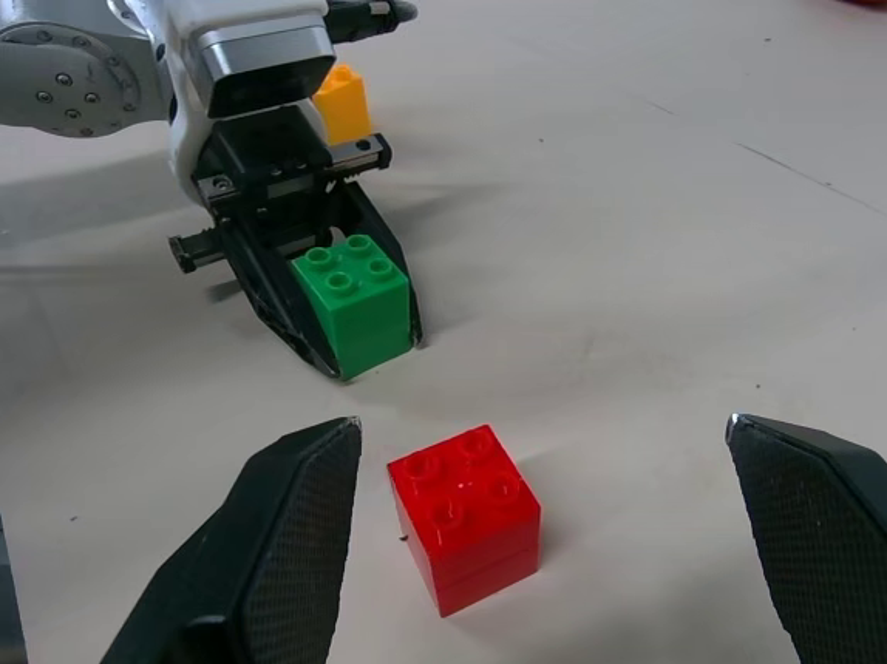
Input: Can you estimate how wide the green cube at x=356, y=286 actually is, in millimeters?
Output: 33 millimetres.
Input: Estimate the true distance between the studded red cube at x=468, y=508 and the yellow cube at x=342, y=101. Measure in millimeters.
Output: 257 millimetres.
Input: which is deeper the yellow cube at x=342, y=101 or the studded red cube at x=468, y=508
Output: The yellow cube.
